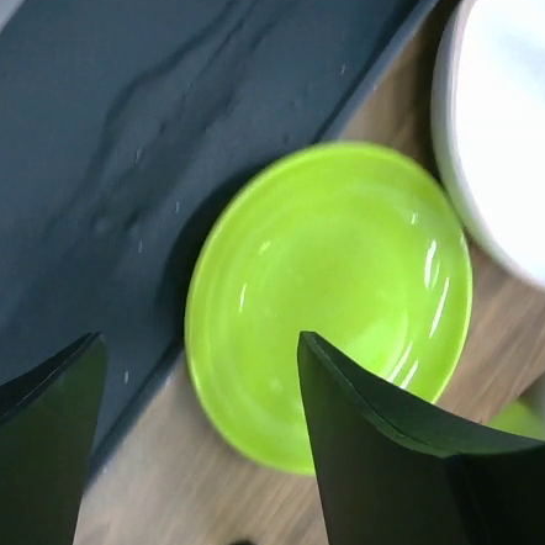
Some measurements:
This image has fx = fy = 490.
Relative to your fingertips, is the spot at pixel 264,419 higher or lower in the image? lower
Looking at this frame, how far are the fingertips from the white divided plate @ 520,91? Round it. ~8 in
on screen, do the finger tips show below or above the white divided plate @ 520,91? below
